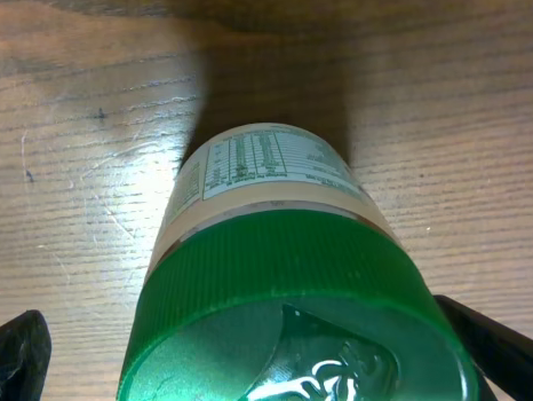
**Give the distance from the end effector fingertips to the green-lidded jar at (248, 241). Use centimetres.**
3.8 cm

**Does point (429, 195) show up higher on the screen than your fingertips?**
yes

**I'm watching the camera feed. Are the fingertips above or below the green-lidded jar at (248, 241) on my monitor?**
below

